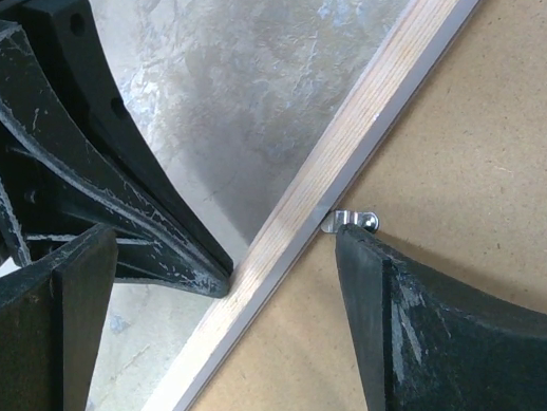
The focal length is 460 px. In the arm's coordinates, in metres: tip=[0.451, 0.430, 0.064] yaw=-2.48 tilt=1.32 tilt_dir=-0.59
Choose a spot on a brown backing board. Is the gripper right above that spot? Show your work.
Brown backing board: at (513, 183)
Where the gripper would land: (280, 240)
Gap right in the image ≈ 0.075 m
Gap up in the image ≈ 0.006 m
Image right, in the arm's axes = (cos(yaw), sin(yaw)) = (cos(-2.48), sin(-2.48)) = (-0.789, -0.614)
Image up, in the arm's axes = (-sin(yaw), cos(yaw)) = (0.614, -0.789)
Move = gap right · image right + gap up · image up = 0.075 · (-0.789, -0.614) + 0.006 · (0.614, -0.789) = (-0.055, -0.051) m
Goal = tip + move = (0.451, 0.430) + (-0.055, -0.051) = (0.396, 0.379) m
Length of the move = √((-0.055)² + (-0.051)²) = 0.075 m
Lined up (within 0.02 m)? 0.075 ≥ 0.02, so no
